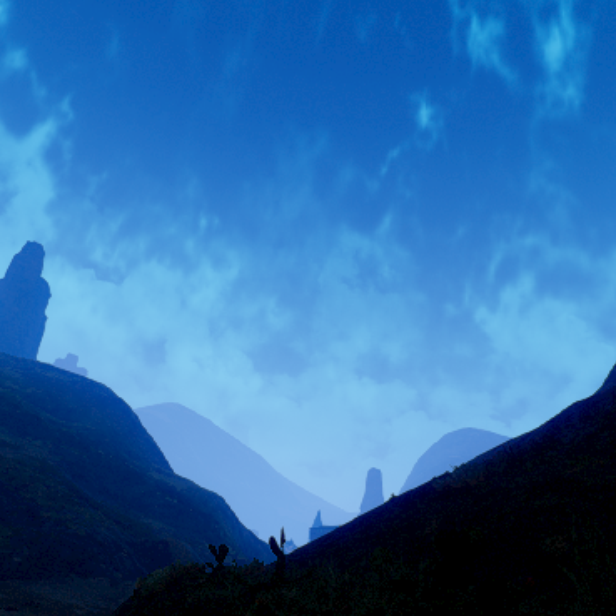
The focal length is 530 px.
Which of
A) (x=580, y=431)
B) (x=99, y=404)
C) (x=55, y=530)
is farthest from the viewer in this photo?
(x=99, y=404)

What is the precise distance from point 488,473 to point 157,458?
6886 centimetres

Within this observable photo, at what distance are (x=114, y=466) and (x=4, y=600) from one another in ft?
131

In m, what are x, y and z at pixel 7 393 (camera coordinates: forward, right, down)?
(57.36, -34.68, 9.81)

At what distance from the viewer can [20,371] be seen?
71.7 m

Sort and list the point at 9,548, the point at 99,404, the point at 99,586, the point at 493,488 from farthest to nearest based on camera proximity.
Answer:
1. the point at 99,404
2. the point at 99,586
3. the point at 9,548
4. the point at 493,488

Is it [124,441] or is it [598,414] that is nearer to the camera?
[598,414]

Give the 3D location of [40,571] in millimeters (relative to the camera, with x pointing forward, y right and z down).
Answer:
(25834, -13773, 13552)

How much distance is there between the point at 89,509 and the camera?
37.3 metres

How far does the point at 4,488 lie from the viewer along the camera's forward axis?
31020mm

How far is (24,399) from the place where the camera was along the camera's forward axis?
58.9 metres

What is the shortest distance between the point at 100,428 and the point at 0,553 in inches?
1638

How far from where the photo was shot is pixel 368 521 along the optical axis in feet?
32.2

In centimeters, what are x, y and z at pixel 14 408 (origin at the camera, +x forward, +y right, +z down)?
(5510, -3252, 1107)

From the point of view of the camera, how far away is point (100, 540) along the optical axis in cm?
3211

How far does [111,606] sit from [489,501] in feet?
74.1

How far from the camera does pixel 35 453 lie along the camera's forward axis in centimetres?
4656

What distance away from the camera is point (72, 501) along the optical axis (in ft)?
116

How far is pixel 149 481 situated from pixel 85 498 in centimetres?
1861

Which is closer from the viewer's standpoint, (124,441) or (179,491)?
(179,491)

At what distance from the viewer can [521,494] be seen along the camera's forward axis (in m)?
7.66

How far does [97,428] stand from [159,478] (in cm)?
1024

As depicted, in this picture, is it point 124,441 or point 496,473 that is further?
point 124,441
